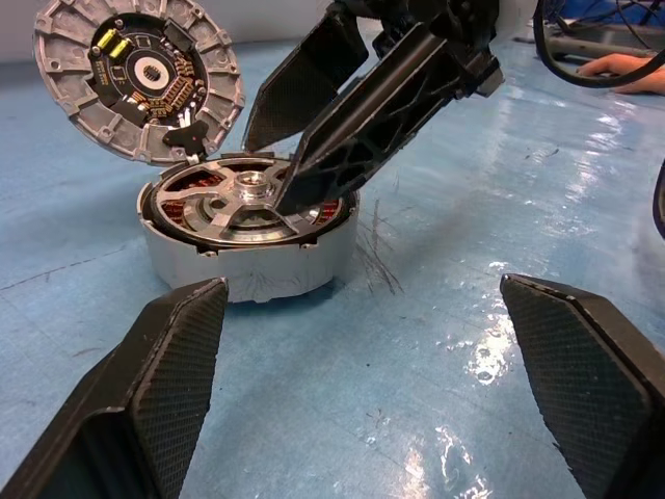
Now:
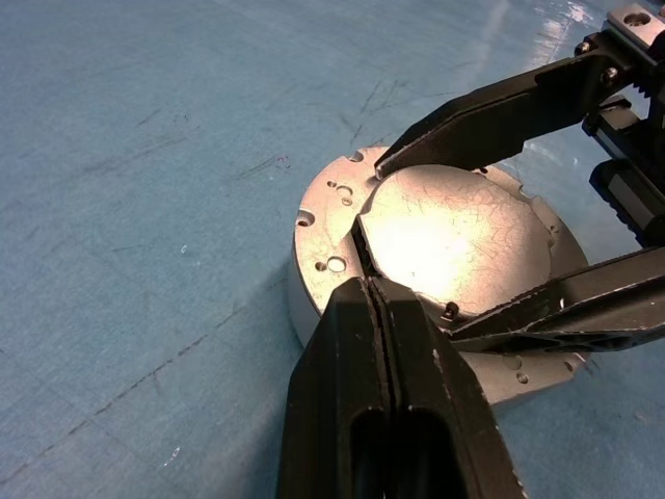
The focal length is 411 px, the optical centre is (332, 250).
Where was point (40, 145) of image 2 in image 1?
[39, 168]
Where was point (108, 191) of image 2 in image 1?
[72, 191]
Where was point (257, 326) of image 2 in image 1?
[136, 261]
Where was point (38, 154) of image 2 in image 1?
[36, 172]
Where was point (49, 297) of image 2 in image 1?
[5, 241]
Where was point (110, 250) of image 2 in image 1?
[57, 219]
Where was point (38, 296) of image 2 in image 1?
out of view
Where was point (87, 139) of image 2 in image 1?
[72, 165]
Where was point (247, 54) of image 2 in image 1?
hidden
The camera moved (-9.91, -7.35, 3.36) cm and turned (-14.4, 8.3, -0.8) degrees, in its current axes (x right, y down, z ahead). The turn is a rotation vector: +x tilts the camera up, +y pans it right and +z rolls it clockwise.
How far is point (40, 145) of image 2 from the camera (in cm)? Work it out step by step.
Match in image 1: (39, 168)
Lens distortion: small
With the camera's turn undone = (39, 168) rotated by (14.4, -8.3, 0.8) degrees = (-96, 26)
Shift in x = -96 - 40 = -136 px
Pixels from centre = -96 - 332 = -428 px
Depth = (focal length × move right - pixels from centre × move ahead) / shift = (411 × (-9.91) - (-428) × 3.36) / (-136) = (-4073.01 - (-1438.08)) / (-136) = -2634.93 / (-136) = 19.4 cm
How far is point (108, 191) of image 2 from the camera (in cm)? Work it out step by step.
Match in image 1: (72, 191)
Lens distortion: small
With the camera's turn undone = (72, 191) rotated by (14.4, -8.3, 0.8) degrees = (-45, 60)
Shift in x = -45 - 108 = -153 px
Pixels from centre = -45 - 332 = -377 px
Depth = (focal length × move right - pixels from centre × move ahead) / shift = (411 × (-9.91) - (-377) × 3.36) / (-153) = (-4073.01 - (-1266.72)) / (-153) = -2806.29 / (-153) = 18.3 cm
